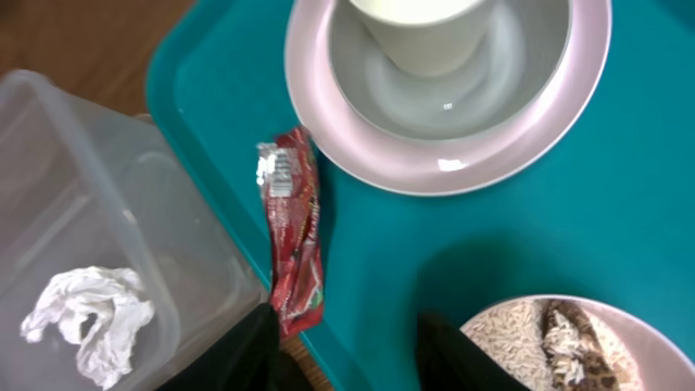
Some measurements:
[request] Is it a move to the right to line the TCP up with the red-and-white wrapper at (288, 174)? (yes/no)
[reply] no
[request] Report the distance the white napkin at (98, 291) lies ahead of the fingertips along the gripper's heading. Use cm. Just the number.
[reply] 14.5
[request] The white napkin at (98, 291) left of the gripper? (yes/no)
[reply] yes
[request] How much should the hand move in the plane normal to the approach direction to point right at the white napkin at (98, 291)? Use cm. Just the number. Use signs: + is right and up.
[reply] (-19.9, -11.9)
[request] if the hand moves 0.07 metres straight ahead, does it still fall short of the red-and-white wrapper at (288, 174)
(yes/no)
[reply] yes
